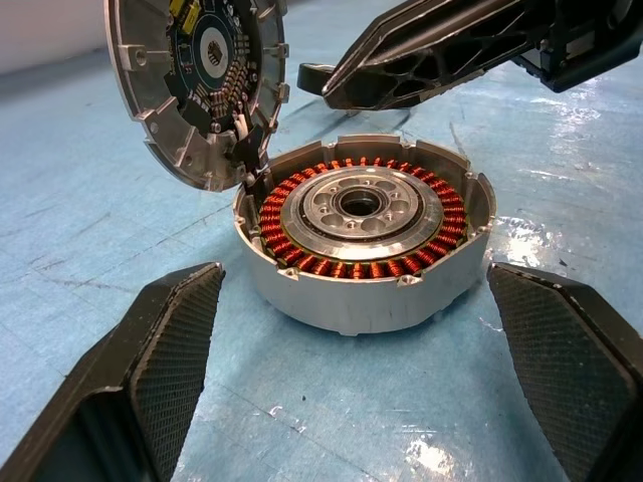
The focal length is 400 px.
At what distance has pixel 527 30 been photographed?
12.5 cm

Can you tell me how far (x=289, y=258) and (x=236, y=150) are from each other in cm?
4.8

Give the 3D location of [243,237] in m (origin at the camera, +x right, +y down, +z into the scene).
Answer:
(-0.026, -0.002, 0.133)

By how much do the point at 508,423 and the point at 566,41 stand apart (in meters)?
0.124

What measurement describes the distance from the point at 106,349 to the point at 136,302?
0.013m

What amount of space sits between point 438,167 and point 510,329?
0.305 feet

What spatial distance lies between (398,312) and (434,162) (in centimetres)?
7.9

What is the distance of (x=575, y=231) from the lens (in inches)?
6.85

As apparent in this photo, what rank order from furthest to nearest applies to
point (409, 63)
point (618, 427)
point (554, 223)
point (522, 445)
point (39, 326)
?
1. point (554, 223)
2. point (39, 326)
3. point (409, 63)
4. point (522, 445)
5. point (618, 427)

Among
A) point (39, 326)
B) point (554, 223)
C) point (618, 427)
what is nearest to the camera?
point (618, 427)

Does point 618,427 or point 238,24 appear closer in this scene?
point 618,427

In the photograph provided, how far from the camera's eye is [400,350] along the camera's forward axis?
0.436ft

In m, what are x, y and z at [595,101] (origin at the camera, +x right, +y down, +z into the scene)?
(0.202, -0.103, 0.285)

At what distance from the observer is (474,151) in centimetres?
24.0

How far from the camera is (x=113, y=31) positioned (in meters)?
0.095

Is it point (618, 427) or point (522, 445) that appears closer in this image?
point (618, 427)

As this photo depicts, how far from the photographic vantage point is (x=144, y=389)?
6.3 centimetres

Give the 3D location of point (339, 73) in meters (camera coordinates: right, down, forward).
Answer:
(0.007, -0.063, 0.146)

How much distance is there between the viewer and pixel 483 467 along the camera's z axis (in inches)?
4.06

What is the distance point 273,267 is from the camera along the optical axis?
123 millimetres

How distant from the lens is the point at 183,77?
12.5 cm

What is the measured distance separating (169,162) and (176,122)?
0.012 meters

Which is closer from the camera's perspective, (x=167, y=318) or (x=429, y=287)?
(x=167, y=318)
